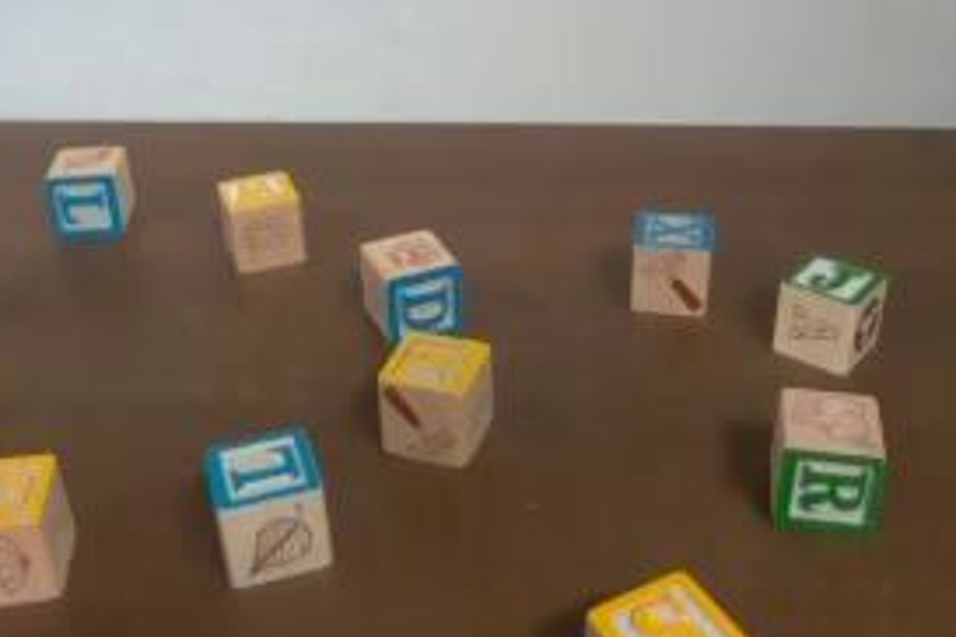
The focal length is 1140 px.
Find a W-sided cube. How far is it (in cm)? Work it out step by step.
Location: (264, 477)
Edge pixels: (256, 440), (285, 577)
Span in the image = √((285 − 256)² + (577 − 440)²) = 140 px
Actual span ≈ 4.1 cm
Distance from the camera = focal length × actual span ÷ span in the image = 1140 × 4.1 ÷ 140 = 33.4 cm
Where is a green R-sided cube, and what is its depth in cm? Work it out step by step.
Location: (824, 477)
Edge pixels: (828, 393), (828, 530)
Span in the image = 530 − 393 = 137 px
Actual span ≈ 4.1 cm
Distance from the camera = focal length × actual span ÷ span in the image = 1140 × 4.1 ÷ 137 = 34.1 cm
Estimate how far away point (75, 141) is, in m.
0.609
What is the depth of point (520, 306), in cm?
46.1
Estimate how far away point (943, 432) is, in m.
0.386
